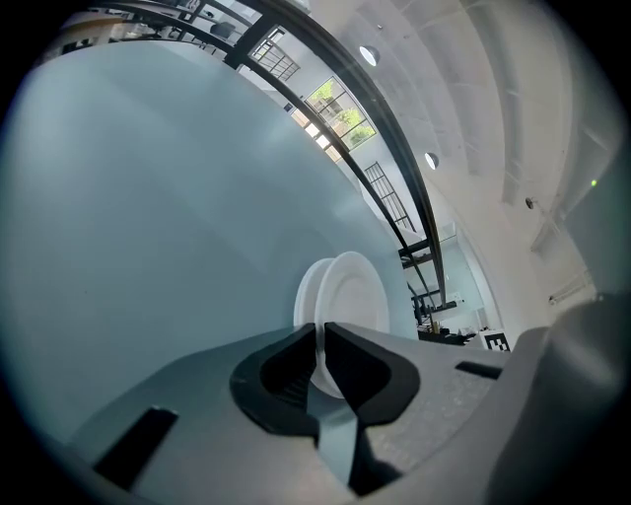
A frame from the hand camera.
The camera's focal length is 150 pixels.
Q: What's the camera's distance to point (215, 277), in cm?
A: about 8.7 centimetres
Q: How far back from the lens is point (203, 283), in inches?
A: about 3.1 inches
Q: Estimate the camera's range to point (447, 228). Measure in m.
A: about 3.875 metres
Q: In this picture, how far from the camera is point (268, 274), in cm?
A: about 12.0 centimetres
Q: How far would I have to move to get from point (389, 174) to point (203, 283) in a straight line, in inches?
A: about 271.9 inches
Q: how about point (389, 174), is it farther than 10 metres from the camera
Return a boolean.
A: false
